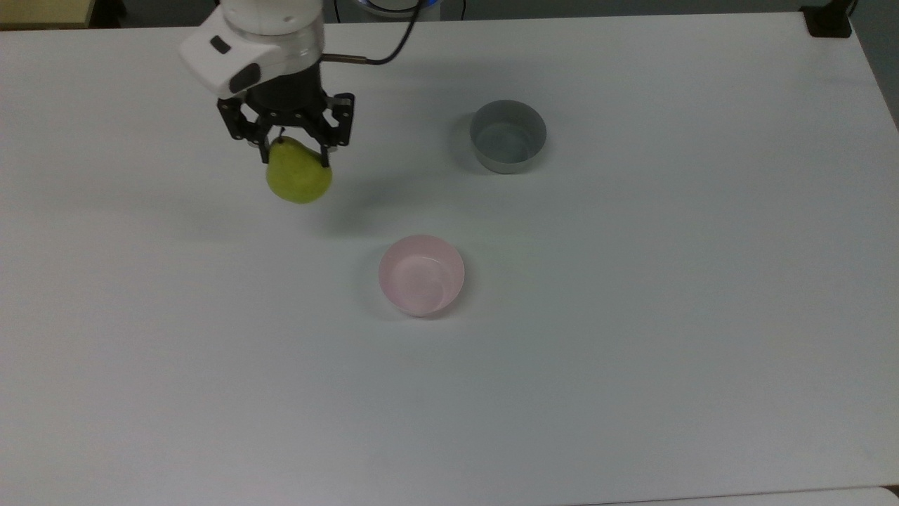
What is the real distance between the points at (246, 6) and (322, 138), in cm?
20.1
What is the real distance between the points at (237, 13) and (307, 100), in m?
0.119
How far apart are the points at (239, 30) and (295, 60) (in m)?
0.053
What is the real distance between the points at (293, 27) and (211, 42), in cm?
7.6
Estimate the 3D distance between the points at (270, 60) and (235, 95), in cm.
12.4
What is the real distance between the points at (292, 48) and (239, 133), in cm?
17.3
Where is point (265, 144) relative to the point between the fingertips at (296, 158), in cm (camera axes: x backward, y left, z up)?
3.0, 2.9, 1.2
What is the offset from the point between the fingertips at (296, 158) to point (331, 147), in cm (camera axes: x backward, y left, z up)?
2.7, -4.7, 0.8
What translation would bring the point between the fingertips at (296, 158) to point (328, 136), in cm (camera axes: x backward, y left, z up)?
4.1, -4.6, 1.8
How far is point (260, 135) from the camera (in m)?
0.697
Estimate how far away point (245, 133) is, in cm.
70.1
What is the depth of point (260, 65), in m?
0.551
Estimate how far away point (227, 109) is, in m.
0.658
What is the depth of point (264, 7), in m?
0.516
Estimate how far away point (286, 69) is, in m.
0.573
